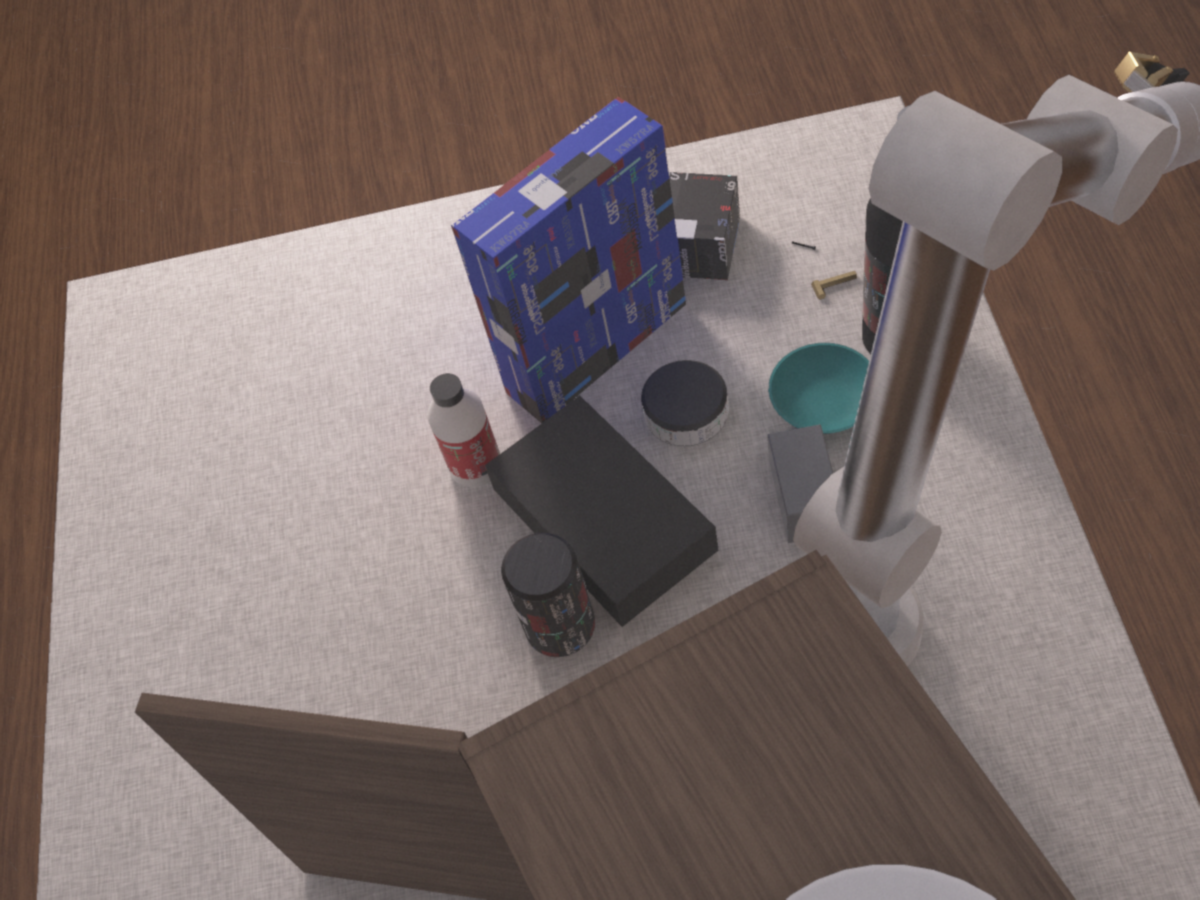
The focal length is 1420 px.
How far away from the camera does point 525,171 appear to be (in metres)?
1.272

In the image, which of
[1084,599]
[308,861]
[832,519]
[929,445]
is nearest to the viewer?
[929,445]

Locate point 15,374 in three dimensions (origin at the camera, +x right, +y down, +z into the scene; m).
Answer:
(-1.128, -0.146, 2.748)

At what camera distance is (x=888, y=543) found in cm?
107.8

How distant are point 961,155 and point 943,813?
0.382 meters

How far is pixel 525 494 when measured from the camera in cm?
134.1

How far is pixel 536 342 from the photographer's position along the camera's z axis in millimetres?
1343

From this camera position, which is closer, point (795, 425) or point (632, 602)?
point (632, 602)

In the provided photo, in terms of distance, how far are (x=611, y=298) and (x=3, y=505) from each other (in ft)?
5.370

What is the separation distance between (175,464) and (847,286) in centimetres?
72.2

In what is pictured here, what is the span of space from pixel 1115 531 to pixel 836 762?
5.175ft

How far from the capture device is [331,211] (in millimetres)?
2871

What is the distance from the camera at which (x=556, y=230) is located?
126.2cm

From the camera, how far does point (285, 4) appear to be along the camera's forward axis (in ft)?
10.639

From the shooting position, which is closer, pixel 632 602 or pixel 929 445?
pixel 929 445

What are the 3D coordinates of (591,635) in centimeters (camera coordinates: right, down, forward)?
(-0.8, 16.9, 129.8)

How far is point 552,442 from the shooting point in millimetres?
1369
